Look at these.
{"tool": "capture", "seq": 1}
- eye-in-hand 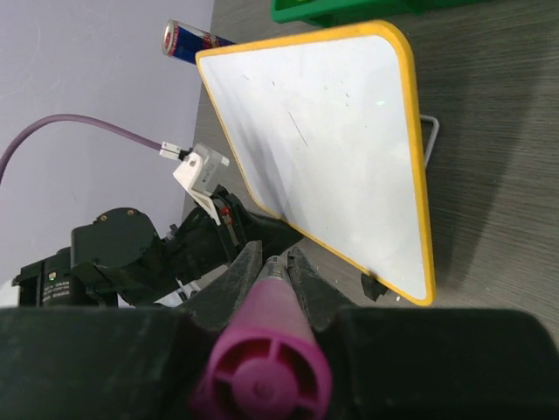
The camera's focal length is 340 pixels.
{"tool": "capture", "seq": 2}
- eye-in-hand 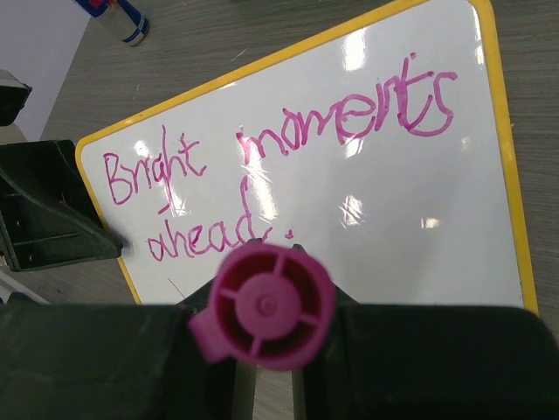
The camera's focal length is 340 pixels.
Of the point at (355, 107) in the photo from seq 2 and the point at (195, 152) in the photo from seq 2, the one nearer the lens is the point at (355, 107) in the photo from seq 2.
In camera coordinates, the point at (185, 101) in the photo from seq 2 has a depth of 22.0 cm.
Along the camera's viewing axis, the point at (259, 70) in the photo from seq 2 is 19.5 cm out.
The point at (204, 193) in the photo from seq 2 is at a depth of 23.8 cm.
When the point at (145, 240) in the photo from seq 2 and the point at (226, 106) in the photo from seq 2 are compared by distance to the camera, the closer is the point at (226, 106) in the photo from seq 2.
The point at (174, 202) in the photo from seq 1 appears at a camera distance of 84.3 cm.
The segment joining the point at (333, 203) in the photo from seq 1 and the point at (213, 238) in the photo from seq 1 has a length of 13.1 cm.
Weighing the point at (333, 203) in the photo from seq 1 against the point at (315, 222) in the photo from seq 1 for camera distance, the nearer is the point at (333, 203) in the photo from seq 1.
